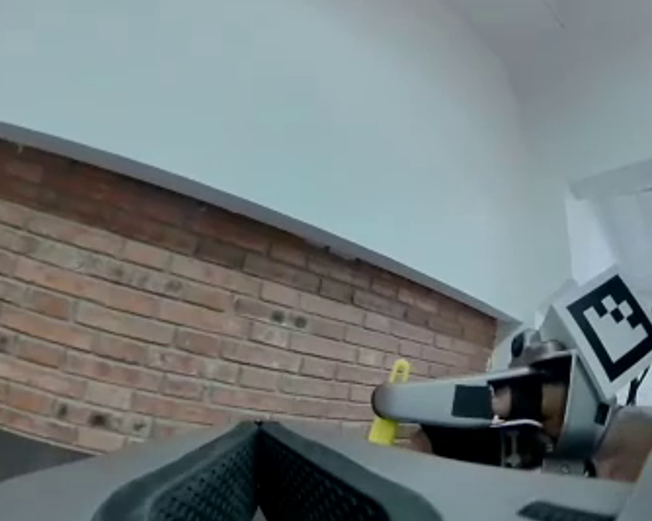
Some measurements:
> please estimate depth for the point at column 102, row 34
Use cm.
about 48 cm
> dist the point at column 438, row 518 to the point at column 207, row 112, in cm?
about 75 cm
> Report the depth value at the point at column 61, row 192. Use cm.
about 51 cm
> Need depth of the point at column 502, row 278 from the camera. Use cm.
about 121 cm
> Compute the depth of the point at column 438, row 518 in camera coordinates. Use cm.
about 5 cm
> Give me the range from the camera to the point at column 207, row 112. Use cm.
about 61 cm
